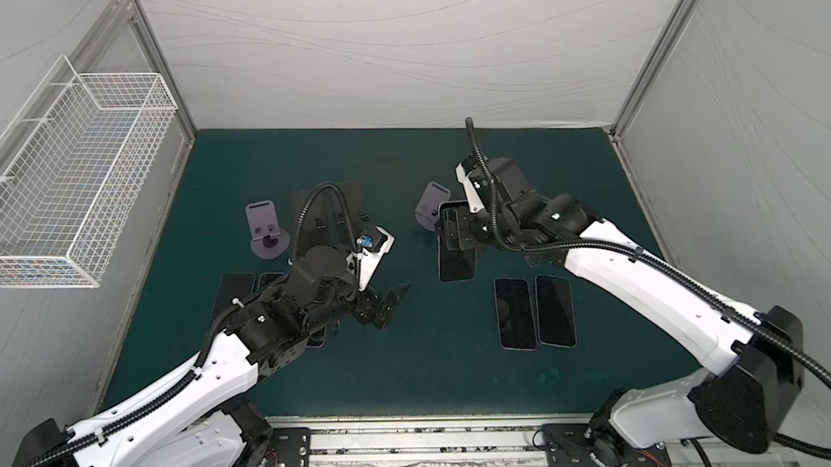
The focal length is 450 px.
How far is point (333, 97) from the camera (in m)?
1.177
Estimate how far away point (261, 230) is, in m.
0.962
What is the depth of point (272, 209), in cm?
95.9
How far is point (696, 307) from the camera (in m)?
0.459
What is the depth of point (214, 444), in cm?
59.6
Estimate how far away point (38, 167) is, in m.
0.688
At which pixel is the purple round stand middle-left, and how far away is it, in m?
(267, 237), 0.975 m
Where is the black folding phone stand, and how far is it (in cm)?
(306, 205), 96.0 cm
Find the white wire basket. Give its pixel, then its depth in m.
(54, 200), 0.698 m
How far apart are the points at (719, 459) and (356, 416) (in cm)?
61.6
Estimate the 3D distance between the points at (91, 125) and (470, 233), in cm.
68.7
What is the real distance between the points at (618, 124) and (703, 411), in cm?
92.7
